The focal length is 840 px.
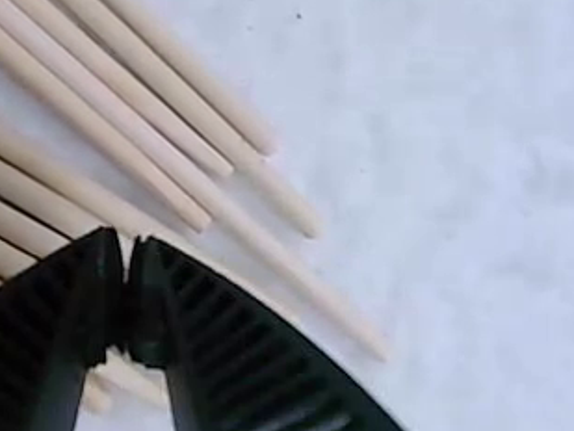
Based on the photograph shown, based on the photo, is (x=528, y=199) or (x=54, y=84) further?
(x=528, y=199)

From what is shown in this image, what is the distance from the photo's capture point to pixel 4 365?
100 millimetres

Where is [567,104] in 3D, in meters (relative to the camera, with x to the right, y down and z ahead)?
(0.069, -0.028, 0.217)

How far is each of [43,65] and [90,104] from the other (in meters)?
0.012

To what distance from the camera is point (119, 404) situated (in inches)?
6.33

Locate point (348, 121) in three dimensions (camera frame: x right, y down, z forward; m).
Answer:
(0.014, -0.021, 0.193)

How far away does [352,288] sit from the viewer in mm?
185

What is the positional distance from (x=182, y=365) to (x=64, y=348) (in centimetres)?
1.5

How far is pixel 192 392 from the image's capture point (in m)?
0.099

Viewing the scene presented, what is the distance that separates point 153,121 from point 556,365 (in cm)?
10.7

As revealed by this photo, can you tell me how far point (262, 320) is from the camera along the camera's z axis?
113mm

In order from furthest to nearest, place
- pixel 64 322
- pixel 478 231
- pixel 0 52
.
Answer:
pixel 478 231 > pixel 0 52 > pixel 64 322

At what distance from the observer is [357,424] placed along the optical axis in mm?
97

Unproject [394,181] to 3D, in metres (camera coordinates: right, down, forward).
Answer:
(0.024, -0.008, 0.194)

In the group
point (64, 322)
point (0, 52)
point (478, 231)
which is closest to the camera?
point (64, 322)

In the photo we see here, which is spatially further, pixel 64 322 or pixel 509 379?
pixel 509 379

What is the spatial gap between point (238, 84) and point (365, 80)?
31 millimetres

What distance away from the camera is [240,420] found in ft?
0.311

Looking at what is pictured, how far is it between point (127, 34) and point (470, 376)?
0.105m

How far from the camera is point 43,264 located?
0.122m

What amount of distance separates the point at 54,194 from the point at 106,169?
14mm

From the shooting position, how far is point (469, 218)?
200 mm
